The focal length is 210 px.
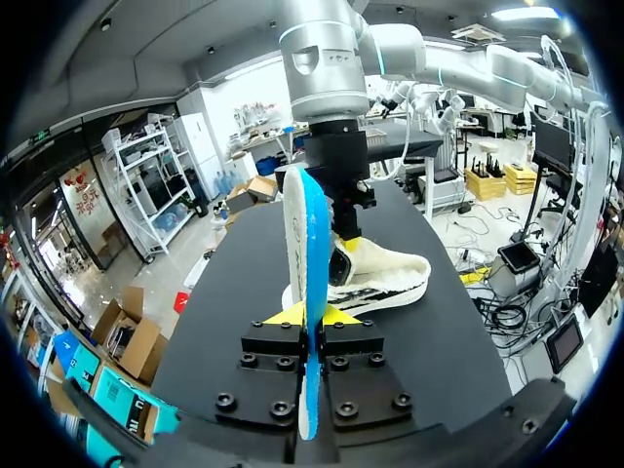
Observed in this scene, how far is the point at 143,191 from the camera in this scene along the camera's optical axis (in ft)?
6.859

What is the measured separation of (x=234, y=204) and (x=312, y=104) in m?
1.462

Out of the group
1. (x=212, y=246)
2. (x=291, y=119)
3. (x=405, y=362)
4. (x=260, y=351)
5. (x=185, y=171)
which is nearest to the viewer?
(x=260, y=351)

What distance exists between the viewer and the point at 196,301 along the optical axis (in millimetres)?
477

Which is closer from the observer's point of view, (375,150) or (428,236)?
(428,236)

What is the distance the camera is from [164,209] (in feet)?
8.088

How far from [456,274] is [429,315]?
0.120 meters

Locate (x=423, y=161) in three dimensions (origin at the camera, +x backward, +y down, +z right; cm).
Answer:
(-198.1, -75.0, 122.3)

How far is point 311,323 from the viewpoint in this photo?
0.093 m

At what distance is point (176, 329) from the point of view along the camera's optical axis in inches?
15.79

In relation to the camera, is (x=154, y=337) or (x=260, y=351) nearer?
(x=260, y=351)

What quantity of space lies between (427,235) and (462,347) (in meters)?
0.305

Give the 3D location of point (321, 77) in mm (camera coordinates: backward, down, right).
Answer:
(-173, -157, 8)

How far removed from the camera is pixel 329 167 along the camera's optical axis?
225 mm

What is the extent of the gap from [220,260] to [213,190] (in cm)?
373.5

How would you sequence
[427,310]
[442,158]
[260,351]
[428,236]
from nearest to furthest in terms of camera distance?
[260,351] → [427,310] → [428,236] → [442,158]

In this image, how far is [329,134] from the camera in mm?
214

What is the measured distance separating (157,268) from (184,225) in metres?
1.114

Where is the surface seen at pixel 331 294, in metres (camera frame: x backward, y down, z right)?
(-0.298, 0.100, 0.026)

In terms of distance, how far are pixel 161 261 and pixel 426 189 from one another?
335.9 cm

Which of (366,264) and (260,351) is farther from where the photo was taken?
(366,264)

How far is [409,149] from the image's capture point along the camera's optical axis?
4.090 ft

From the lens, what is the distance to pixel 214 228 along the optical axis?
1.963 meters
